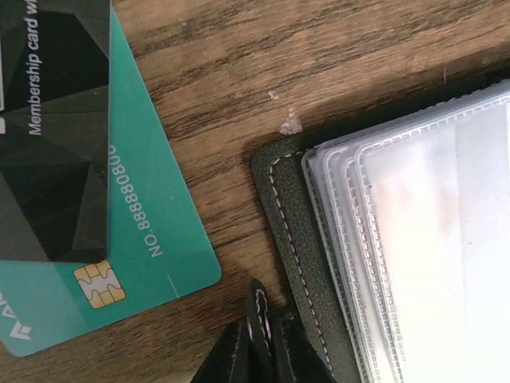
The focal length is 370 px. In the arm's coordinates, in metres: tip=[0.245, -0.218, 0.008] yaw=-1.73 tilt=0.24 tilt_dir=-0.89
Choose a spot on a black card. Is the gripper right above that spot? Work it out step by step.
Black card: at (32, 121)
Where the gripper would land: (262, 342)
Gap right in the picture ~ -0.047 m
Gap up in the picture ~ 0.056 m
Picture right, in the arm's axes = (cos(yaw), sin(yaw)) = (cos(-1.73), sin(-1.73)) = (-0.159, -0.987)
Picture up, in the arm's axes = (-sin(yaw), cos(yaw)) = (0.987, -0.159)
Move = gap right * picture right + gap up * picture up = -0.047 * (-0.159, -0.987) + 0.056 * (0.987, -0.159) = (0.063, 0.037) m
New position = tip + move = (0.245, -0.218) + (0.063, 0.037) = (0.308, -0.181) m
Distance to move = sqrt(0.063**2 + 0.037**2) = 0.073 m
Lined up (within 0.02 m)? 0.073 >= 0.02, so no
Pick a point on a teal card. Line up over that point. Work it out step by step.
Teal card: at (139, 234)
Where the gripper would land: (262, 342)
Gap right in the picture ~ -0.027 m
Gap up in the picture ~ 0.031 m
Picture right, in the arm's axes = (cos(yaw), sin(yaw)) = (cos(-1.73), sin(-1.73)) = (-0.159, -0.987)
Picture up, in the arm's axes = (-sin(yaw), cos(yaw)) = (0.987, -0.159)
Move = gap right * picture right + gap up * picture up = -0.027 * (-0.159, -0.987) + 0.031 * (0.987, -0.159) = (0.035, 0.022) m
New position = tip + move = (0.245, -0.218) + (0.035, 0.022) = (0.280, -0.196) m
Distance to move = sqrt(0.035**2 + 0.022**2) = 0.041 m
Lined up already (within 0.02 m)? 0.041 >= 0.02, so no
